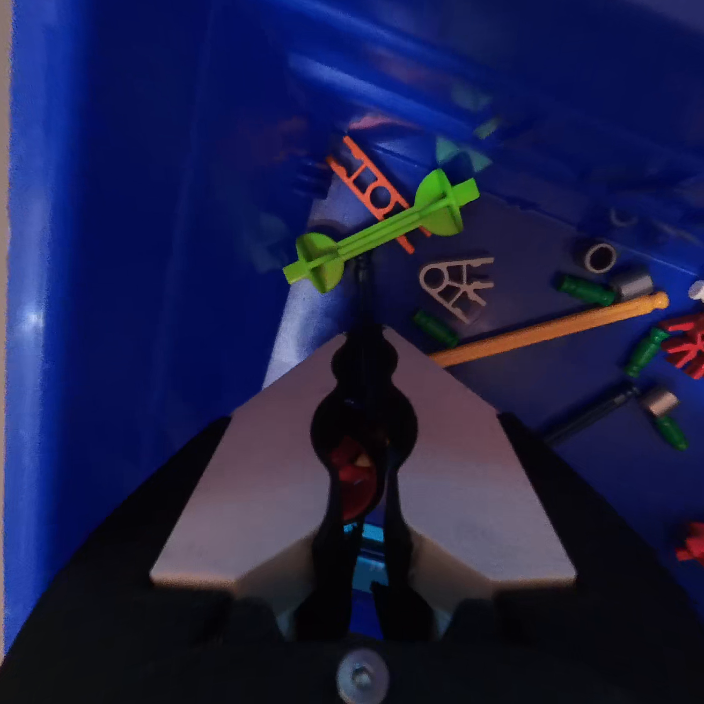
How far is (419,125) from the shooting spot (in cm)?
9.3

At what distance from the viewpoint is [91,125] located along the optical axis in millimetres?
49

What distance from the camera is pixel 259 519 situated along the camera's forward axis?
7.1 centimetres

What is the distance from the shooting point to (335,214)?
0.461 feet

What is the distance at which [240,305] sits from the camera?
110 mm

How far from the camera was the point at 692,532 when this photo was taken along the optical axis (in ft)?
0.54

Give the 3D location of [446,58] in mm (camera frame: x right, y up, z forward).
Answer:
(12, 38, 59)

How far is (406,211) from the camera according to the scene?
5.01 inches

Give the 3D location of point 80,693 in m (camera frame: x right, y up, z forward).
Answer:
(-0.032, -0.041, 0.050)

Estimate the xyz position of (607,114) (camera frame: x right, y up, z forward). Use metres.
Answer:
(0.033, 0.031, 0.057)

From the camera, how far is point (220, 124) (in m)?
0.07

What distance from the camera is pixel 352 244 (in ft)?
0.43

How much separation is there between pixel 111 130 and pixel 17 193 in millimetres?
12
